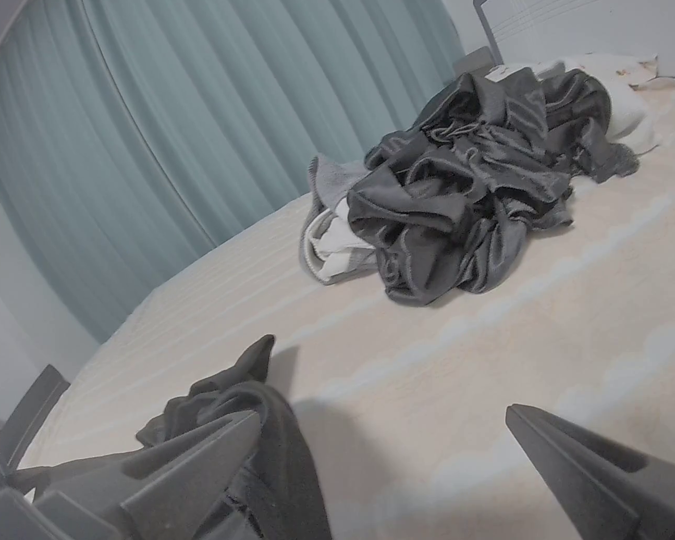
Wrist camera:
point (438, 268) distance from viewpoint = 16.4 cm.
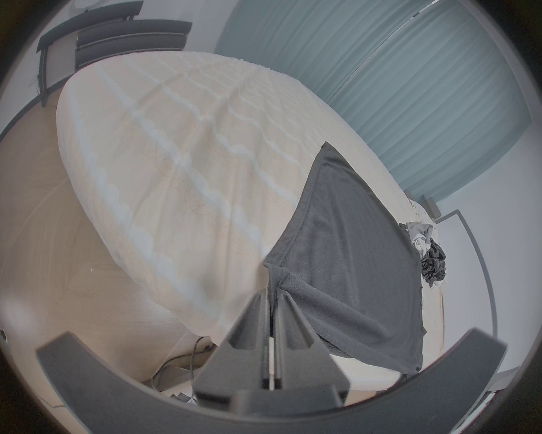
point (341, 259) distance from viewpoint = 17.4 cm.
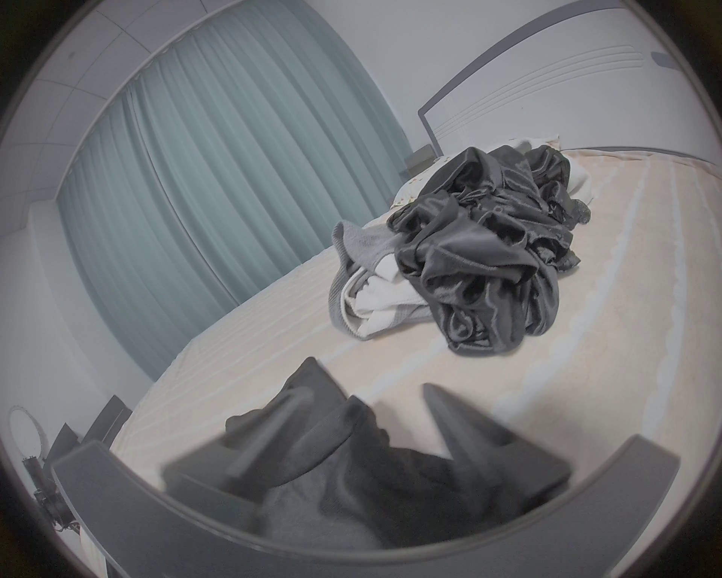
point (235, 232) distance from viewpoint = 116.8 cm.
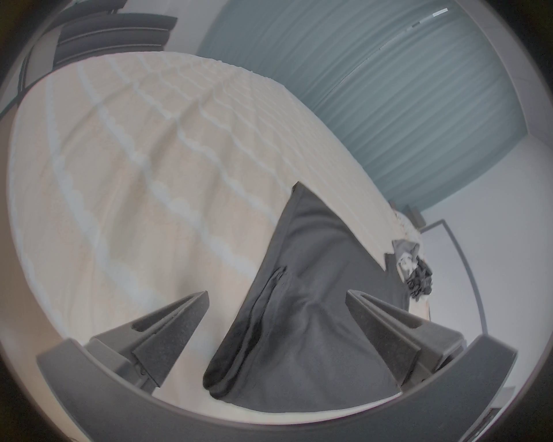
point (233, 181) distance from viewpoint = 18.0 cm.
